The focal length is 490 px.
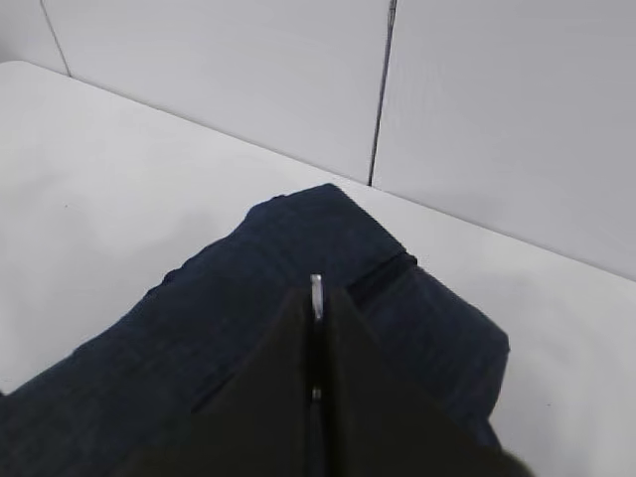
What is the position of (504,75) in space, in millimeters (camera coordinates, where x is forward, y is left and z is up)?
(346, -130, 103)

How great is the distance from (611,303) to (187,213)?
1.245 ft

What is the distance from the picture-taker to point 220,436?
0.212 ft

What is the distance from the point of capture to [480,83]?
1.178ft

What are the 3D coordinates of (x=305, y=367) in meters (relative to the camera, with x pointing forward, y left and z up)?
(0.087, 0.003, -0.026)

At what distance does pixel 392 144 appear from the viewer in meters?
0.442

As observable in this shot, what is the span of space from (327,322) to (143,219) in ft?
1.316

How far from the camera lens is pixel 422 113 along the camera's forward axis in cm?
40.2

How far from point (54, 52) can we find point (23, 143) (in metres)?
0.139

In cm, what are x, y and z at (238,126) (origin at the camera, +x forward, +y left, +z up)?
(53.4, 9.0, 10.3)

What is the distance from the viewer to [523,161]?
15.29 inches

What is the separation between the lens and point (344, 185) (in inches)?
19.56

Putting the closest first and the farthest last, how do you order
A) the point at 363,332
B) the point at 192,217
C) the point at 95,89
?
the point at 363,332
the point at 192,217
the point at 95,89

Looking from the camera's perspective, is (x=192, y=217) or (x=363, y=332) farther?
(x=192, y=217)

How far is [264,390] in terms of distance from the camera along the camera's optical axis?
0.254 ft

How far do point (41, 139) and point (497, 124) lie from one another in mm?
476

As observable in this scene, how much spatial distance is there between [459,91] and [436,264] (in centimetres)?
14.7

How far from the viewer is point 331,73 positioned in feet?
1.377

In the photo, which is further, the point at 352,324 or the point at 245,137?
the point at 245,137

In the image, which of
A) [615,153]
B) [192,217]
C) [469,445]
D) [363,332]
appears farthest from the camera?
[192,217]

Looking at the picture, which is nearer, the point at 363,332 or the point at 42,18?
the point at 363,332

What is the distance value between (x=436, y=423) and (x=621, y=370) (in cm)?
36.8

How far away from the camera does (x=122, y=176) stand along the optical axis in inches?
19.85
